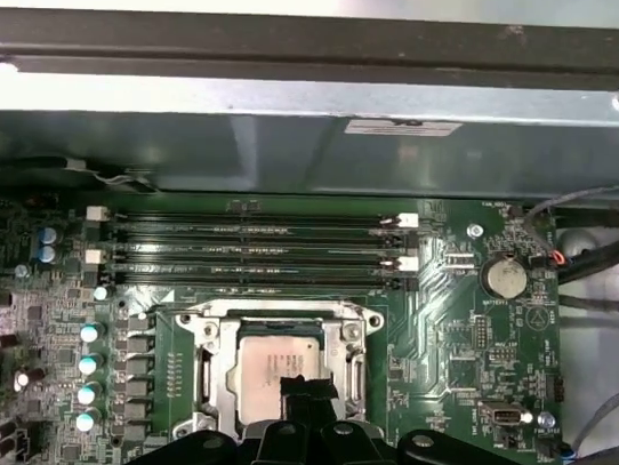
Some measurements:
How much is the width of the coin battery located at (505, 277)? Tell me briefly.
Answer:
It measures about 0.9 inches.
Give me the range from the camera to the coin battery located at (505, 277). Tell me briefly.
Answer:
The camera is 8.8 inches from the coin battery located at (505, 277).
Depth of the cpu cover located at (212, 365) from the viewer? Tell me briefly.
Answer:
It's 8.5 inches away.
